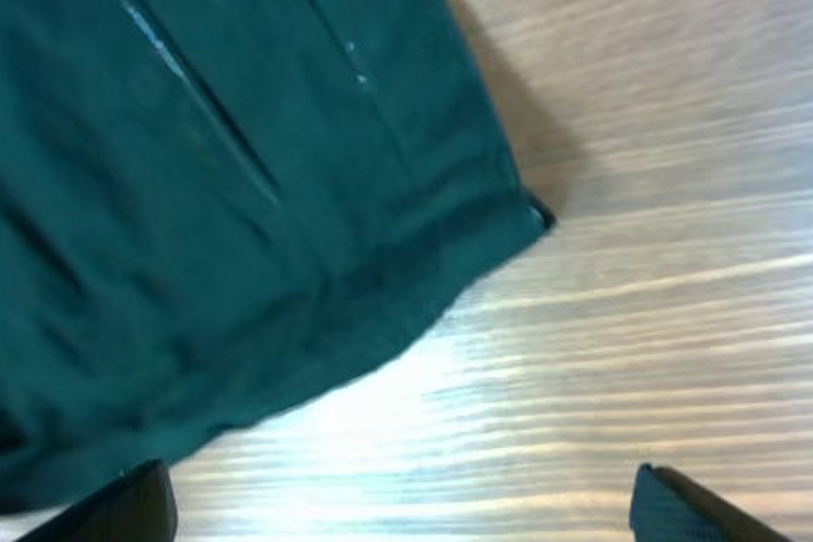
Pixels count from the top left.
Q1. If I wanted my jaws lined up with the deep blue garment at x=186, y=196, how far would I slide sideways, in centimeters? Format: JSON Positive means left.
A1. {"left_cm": 9.4}

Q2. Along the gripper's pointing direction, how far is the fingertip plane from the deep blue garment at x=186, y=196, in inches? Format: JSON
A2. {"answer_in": 6.2}

